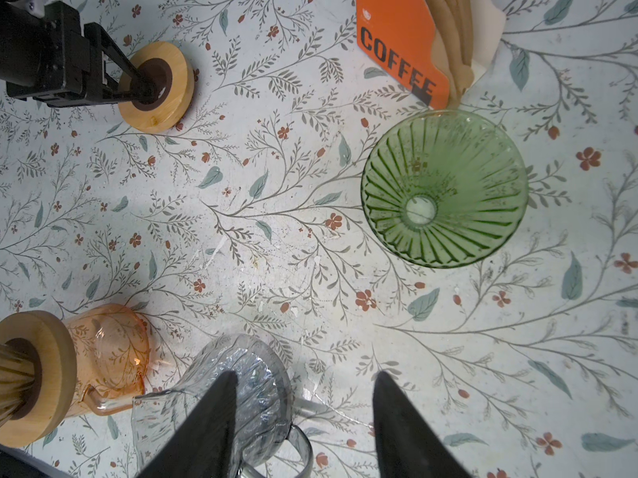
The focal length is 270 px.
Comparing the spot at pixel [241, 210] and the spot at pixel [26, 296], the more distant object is the spot at pixel [26, 296].
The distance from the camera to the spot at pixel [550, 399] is two hundred nineteen millimetres.
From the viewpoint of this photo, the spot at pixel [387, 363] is two hundred forty-six millimetres away.
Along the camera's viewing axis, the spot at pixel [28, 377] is two hundred two millimetres out.
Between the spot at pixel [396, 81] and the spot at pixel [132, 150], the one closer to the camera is the spot at pixel [396, 81].
